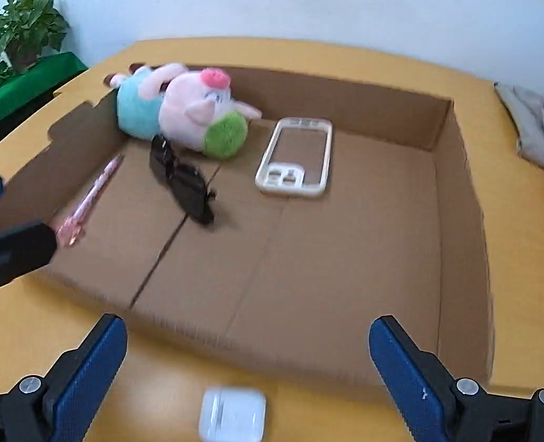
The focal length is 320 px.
Question: What's the distance from my viewpoint to the point at (167, 81)? Reply in plain English.
Answer: Roughly 338 millimetres from the viewpoint.

Question: Distance of the point at (211, 292) from the lens? Reply in plain English.
Answer: Estimated at 260 millimetres.

Question: What is the direct line distance between the point at (318, 223) and the point at (167, 81)? Reply in plain English.
Answer: Estimated: 234 millimetres.

Question: Now find how far the point at (155, 105) is from the point at (495, 175). Reply in plain English.
Answer: It's about 464 millimetres.

Question: Estimate how far from the lens the point at (348, 342) is. Reply in plain English.
Answer: About 229 millimetres from the camera.

Question: Checking: how far is the point at (480, 191) from my camera right now? Reply in plain English.
Answer: Roughly 357 millimetres.

Question: How far back from the lens is the point at (318, 223)? Reply in plain English.
Answer: Roughly 312 millimetres.

